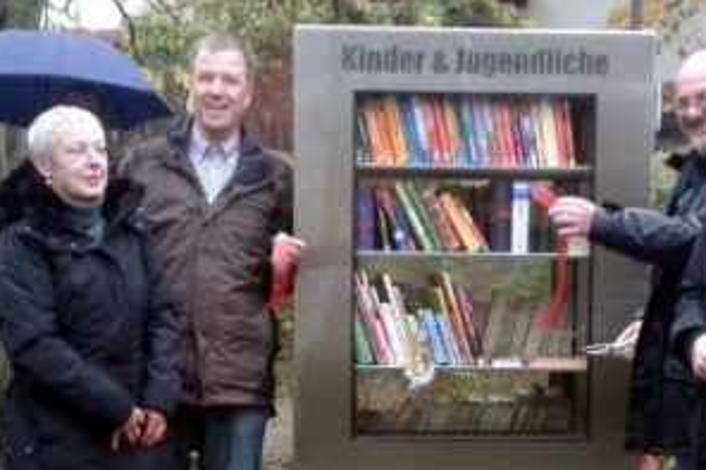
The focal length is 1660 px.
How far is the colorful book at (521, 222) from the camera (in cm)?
579.7
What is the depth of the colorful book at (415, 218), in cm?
577.7
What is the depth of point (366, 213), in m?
5.730
